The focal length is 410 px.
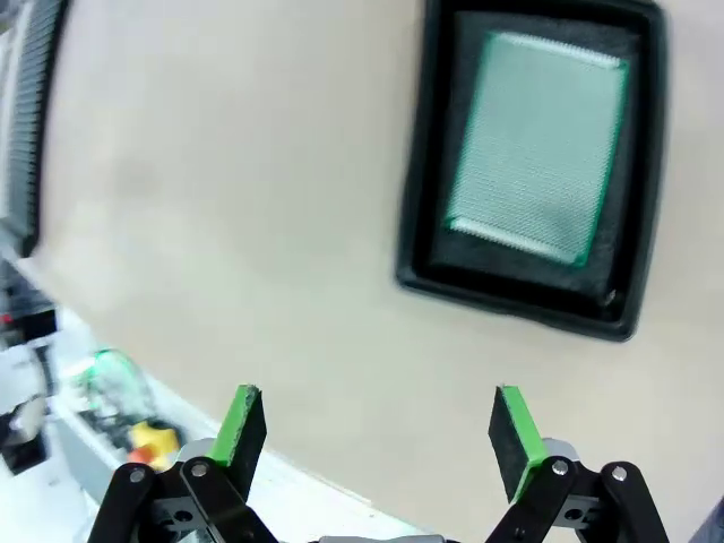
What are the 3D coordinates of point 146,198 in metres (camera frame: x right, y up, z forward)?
(-0.221, 0.084, 0.365)

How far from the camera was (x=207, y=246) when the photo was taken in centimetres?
33.7

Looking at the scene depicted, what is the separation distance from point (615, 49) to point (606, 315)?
150 mm

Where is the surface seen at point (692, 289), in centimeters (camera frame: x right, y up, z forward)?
(19.3, -0.4, 18.4)

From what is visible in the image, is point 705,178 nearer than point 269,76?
Yes

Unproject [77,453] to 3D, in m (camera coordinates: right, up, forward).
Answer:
(-0.800, -0.477, 0.858)

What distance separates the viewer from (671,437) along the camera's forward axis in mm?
198

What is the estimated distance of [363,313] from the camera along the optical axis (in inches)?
11.16

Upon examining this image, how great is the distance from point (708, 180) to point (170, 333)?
0.47m

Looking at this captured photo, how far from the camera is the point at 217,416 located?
379 millimetres

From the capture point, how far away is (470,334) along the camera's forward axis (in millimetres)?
252

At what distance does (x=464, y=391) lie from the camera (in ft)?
0.85

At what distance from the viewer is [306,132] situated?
275 millimetres

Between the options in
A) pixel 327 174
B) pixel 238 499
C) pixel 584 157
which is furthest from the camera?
pixel 327 174

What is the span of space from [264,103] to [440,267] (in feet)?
0.60

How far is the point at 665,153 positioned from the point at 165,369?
1.579 ft

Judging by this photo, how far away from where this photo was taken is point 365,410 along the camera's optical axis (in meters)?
0.30

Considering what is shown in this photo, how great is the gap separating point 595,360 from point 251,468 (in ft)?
0.68

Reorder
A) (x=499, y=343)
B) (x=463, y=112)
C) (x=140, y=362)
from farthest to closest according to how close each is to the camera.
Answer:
(x=140, y=362) > (x=499, y=343) > (x=463, y=112)

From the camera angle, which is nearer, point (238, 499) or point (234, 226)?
point (238, 499)

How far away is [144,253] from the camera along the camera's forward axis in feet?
1.25

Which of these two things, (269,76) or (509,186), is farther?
(269,76)

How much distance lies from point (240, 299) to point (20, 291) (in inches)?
75.65
